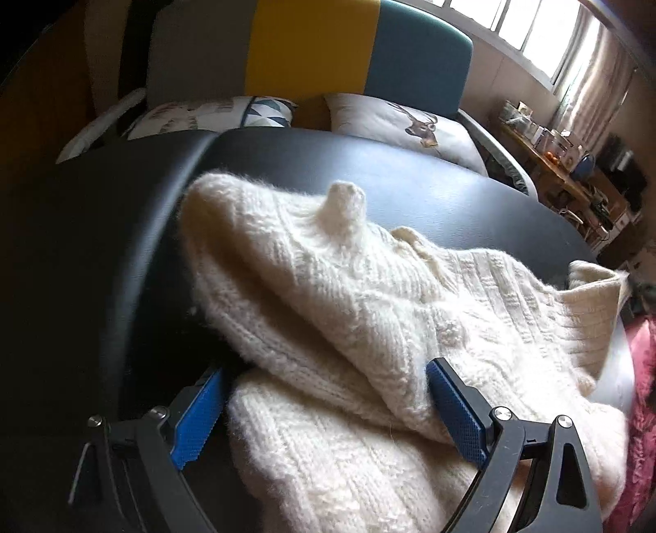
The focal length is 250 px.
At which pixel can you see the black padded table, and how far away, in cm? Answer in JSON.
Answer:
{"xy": [410, 192], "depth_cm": 25.7}

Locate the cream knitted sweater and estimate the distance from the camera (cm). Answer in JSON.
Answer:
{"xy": [347, 320], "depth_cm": 9.5}

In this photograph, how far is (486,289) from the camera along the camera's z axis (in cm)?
15.5

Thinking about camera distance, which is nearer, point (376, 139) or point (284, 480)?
point (284, 480)

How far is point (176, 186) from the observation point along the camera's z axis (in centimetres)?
21.8

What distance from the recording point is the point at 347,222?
11.5 cm

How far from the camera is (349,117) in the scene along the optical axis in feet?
1.836

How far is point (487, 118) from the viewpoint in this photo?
0.872 metres

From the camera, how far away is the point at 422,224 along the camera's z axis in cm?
23.5

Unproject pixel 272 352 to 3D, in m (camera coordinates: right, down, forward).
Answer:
(-0.022, 0.027, 0.098)

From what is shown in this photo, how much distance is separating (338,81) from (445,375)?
0.845 m

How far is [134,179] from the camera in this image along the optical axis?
0.216 metres

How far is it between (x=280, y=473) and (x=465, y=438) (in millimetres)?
70

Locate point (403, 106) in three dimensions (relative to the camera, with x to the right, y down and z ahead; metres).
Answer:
(0.235, -0.549, 0.598)

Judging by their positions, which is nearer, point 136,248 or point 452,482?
point 452,482

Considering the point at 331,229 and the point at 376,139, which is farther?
the point at 376,139

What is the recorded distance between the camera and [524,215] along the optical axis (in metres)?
0.332

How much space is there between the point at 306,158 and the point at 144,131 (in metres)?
0.524

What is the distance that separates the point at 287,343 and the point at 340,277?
3.5 cm
